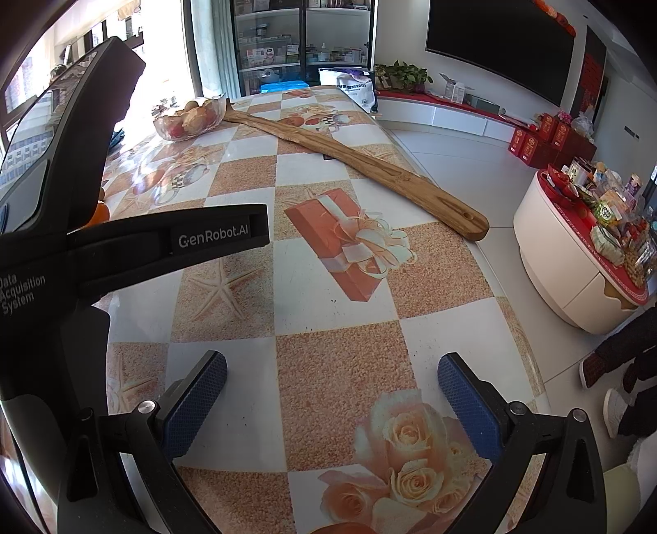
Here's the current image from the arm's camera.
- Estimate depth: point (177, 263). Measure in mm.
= 70
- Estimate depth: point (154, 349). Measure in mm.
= 113
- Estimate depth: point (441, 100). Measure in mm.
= 1518
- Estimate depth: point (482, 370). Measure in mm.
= 105
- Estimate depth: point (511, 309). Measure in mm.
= 126
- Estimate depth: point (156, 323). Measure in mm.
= 122
